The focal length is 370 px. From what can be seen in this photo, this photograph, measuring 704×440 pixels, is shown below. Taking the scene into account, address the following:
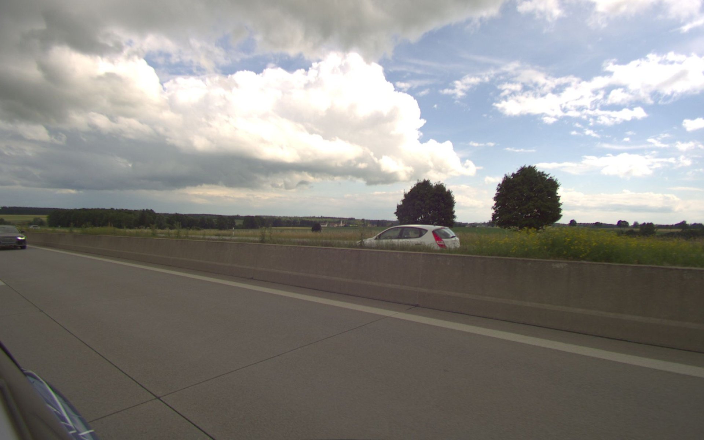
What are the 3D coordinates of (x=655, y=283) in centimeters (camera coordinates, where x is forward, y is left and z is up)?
(435, -368, -75)

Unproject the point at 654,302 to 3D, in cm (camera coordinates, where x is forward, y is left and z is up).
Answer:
(435, -367, -97)

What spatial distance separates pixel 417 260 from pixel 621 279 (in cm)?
292

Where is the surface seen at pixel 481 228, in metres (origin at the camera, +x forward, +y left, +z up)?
(10.93, -4.04, -0.28)

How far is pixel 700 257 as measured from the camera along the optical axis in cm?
487

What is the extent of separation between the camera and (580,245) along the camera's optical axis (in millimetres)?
5475

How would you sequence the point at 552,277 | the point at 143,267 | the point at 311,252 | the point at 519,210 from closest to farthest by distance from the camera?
the point at 552,277
the point at 311,252
the point at 143,267
the point at 519,210

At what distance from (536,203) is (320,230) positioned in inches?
855

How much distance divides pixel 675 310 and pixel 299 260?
21.4 ft

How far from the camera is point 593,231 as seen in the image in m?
5.38

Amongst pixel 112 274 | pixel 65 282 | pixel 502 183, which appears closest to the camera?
pixel 65 282

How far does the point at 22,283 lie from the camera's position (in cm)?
938

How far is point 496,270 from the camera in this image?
5.60 meters

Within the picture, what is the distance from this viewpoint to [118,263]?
1431cm

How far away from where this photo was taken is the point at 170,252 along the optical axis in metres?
13.0

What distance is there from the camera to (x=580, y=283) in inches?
190

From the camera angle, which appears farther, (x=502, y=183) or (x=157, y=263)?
(x=502, y=183)

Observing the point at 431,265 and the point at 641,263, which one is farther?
the point at 431,265

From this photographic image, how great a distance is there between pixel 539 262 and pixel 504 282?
22.7 inches

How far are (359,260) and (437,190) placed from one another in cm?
3453

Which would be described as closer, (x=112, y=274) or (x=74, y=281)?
(x=74, y=281)

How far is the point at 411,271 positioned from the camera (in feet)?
21.6

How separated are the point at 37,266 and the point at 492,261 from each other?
16.0m
